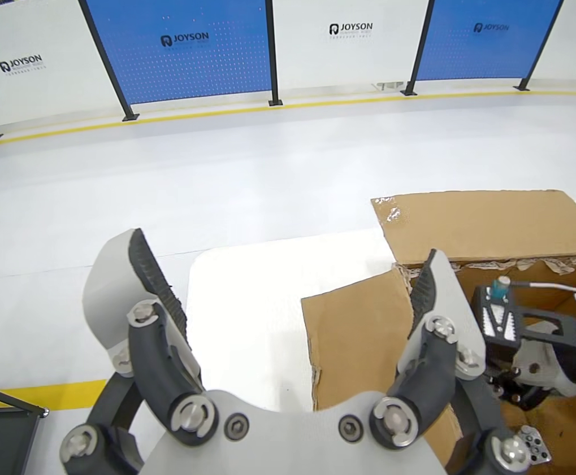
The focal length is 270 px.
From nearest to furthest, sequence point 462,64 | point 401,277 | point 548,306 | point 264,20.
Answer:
point 401,277 → point 548,306 → point 264,20 → point 462,64

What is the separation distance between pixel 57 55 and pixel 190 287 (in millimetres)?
2942

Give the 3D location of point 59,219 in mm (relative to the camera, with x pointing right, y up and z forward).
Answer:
(-1431, 110, 1644)

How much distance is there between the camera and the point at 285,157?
6.715ft

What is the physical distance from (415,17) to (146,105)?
2.63 m

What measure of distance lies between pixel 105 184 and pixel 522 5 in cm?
398.8

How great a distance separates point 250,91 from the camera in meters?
2.62

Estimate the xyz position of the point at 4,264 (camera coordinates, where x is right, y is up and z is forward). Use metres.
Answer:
(-1.574, -0.150, 1.413)

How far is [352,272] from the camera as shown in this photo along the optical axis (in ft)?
1.60

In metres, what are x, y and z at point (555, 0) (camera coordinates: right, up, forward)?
(2.593, 2.297, 2.250)

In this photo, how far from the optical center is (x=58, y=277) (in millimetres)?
1354

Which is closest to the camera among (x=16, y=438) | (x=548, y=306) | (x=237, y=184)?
(x=548, y=306)

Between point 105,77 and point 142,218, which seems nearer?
point 142,218

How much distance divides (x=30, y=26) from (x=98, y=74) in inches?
22.58

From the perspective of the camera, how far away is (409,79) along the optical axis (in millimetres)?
2737

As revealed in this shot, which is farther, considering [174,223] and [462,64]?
[462,64]

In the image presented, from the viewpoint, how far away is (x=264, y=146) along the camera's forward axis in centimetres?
215.4

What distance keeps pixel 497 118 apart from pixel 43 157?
404.0 centimetres

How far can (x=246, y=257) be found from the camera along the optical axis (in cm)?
51.1

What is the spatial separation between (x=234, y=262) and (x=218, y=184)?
1443 mm

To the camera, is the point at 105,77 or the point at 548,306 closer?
the point at 548,306

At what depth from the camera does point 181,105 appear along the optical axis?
8.610 ft

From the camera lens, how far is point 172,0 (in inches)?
79.88
